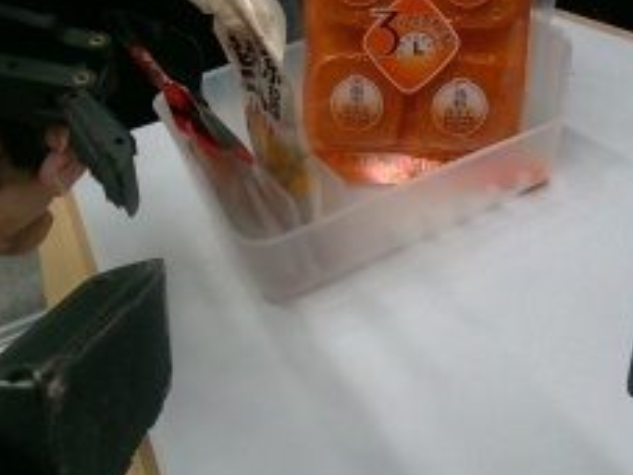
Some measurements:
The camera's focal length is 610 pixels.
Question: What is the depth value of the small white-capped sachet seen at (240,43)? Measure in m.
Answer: 0.305

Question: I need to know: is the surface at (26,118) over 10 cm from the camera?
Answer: Yes.

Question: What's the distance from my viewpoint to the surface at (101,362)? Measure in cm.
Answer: 7.1

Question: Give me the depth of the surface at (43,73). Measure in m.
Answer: 0.209

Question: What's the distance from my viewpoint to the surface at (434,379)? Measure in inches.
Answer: 11.4

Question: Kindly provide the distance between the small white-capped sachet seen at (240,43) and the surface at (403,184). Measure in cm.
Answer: 11.3

